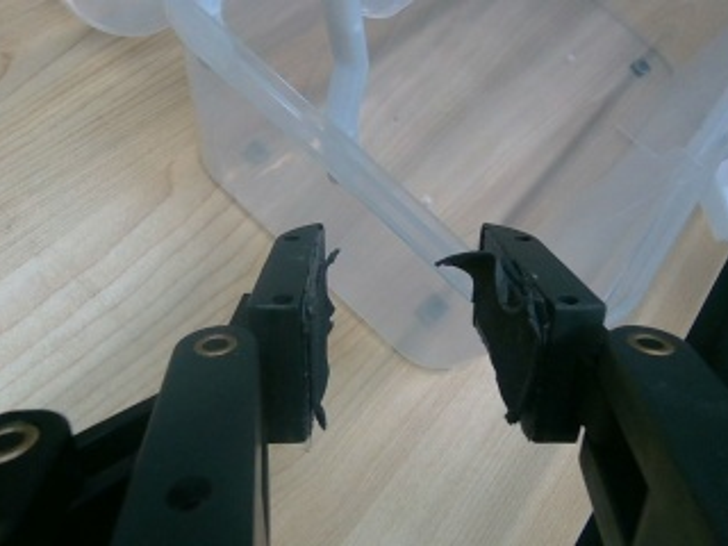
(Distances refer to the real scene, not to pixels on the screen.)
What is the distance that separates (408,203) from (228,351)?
3.15 inches

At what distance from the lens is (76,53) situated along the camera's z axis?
0.817ft

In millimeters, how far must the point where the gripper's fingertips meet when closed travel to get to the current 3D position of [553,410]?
40

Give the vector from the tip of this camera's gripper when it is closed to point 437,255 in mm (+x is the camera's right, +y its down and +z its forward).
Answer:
(11, -12, 29)

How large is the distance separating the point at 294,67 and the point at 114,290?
15.3 cm

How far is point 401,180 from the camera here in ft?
0.869

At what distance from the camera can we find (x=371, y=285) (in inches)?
9.49

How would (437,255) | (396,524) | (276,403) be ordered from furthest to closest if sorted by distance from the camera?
(396,524) > (437,255) > (276,403)

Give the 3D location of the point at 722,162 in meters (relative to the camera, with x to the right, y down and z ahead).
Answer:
(0.153, -0.047, 0.208)

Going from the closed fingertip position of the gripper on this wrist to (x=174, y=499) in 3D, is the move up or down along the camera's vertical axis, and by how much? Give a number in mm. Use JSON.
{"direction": "down", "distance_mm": 17}

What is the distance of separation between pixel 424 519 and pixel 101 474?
0.174 m

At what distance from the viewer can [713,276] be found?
0.294m

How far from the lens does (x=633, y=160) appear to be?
311 millimetres

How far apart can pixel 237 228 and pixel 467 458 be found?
0.494 ft

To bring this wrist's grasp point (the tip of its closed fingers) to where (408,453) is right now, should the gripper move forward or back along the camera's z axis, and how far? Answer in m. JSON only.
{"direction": "forward", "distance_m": 0.104}

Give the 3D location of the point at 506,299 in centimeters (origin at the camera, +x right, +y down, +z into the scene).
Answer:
(2.8, 0.5, 9.8)

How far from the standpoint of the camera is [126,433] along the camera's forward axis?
7.1cm

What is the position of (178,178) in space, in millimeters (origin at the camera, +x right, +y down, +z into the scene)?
(-89, -46, 238)

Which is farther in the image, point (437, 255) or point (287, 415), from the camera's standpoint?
point (437, 255)

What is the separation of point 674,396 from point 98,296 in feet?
0.701

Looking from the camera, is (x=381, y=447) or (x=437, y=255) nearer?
(x=437, y=255)

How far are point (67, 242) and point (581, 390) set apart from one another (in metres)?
0.216

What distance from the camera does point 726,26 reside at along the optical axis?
1.274 ft

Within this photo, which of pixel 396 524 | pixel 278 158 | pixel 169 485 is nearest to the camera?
pixel 169 485

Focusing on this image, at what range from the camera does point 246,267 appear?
9.06 inches

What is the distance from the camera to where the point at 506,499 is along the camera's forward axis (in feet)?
0.723
